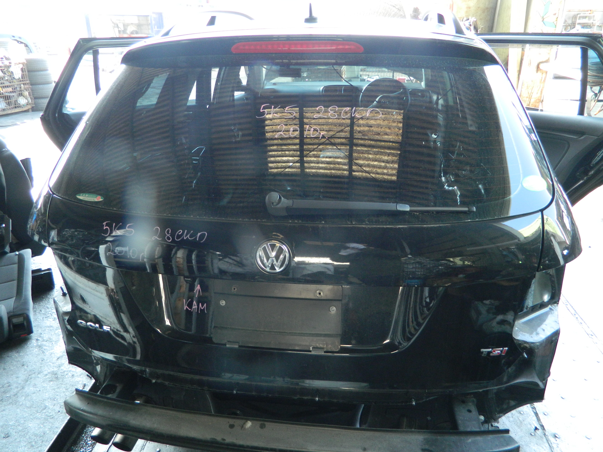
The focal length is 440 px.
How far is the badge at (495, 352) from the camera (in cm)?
106.5
